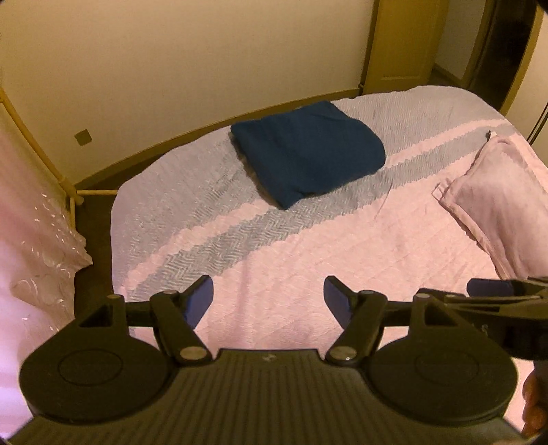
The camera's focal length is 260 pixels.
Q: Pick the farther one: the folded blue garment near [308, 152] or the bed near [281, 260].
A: The folded blue garment
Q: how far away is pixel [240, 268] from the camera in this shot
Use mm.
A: 414mm
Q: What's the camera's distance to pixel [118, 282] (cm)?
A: 40.0cm
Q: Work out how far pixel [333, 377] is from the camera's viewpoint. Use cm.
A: 5.1cm
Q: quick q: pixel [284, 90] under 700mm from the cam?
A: No
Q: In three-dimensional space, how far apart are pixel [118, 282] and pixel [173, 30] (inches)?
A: 42.0in
